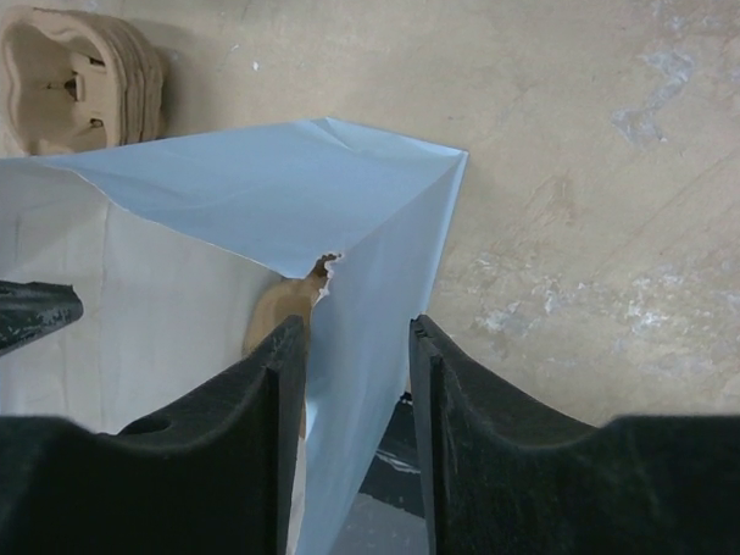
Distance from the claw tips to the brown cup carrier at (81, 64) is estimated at 36.8cm.
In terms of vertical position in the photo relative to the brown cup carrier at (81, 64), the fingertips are further down.
